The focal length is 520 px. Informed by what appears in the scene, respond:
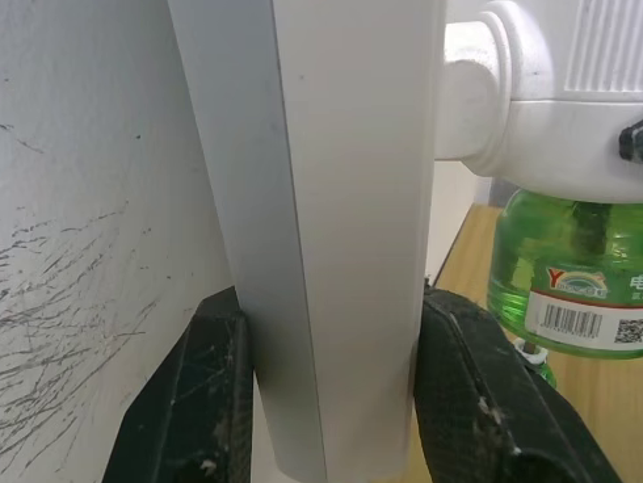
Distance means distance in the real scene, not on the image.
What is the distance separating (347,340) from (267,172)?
0.099ft

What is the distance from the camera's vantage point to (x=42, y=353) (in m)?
0.109

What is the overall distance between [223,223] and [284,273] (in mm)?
12

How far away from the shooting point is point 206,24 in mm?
63

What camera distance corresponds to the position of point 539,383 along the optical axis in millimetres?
67

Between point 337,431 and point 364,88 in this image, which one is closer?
point 364,88

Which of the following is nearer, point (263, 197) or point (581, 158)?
point (263, 197)

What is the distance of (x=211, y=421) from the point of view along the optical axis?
0.061 meters

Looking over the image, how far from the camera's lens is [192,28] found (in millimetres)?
63

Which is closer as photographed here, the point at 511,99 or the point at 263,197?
the point at 263,197

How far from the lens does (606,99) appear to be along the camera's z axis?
0.101 m

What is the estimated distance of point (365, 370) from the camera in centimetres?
8.5

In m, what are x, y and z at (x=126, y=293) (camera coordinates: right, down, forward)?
(-0.049, 0.013, 0.127)

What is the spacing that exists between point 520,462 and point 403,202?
35 mm

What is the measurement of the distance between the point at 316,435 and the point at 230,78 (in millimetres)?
65

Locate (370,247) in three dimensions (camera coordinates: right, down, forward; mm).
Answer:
(7, 1, 74)

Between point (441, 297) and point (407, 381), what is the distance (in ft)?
0.051

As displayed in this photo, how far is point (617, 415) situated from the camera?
1.199 feet

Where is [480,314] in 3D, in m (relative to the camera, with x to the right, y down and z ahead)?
(0.023, 0.011, 0.077)

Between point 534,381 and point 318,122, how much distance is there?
0.043 metres

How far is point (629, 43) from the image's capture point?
0.097 meters
